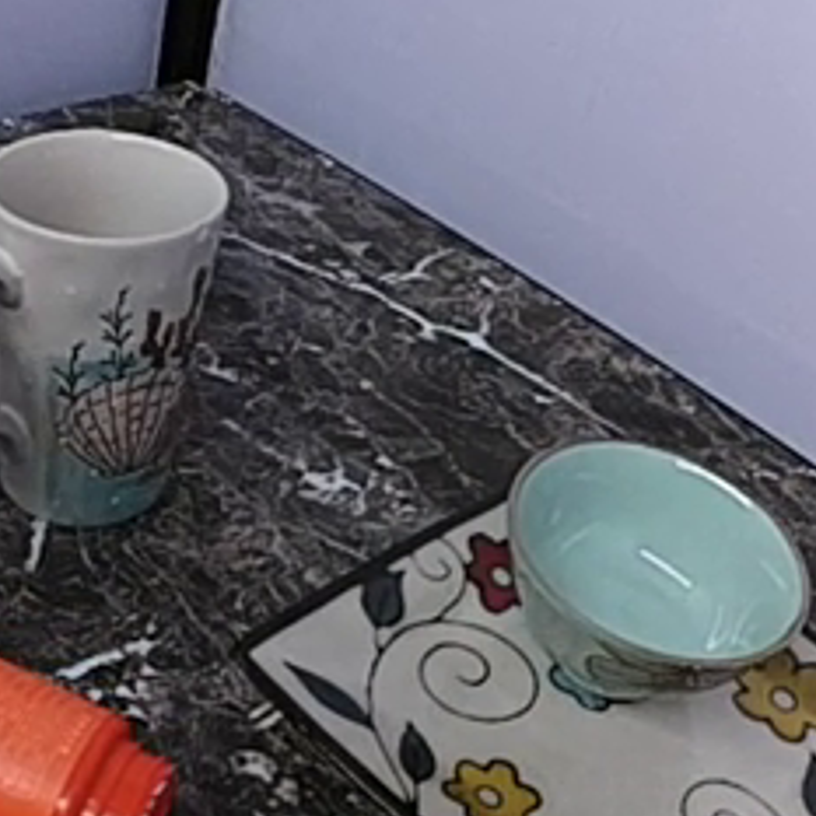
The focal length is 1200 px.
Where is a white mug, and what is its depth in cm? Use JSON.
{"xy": [64, 415], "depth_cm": 43.0}
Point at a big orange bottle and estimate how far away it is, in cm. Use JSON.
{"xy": [15, 779], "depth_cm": 26.7}
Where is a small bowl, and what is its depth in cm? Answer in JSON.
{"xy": [663, 579], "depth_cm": 47.5}
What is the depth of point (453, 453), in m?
0.57
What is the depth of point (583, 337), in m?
0.69
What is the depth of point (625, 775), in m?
0.43
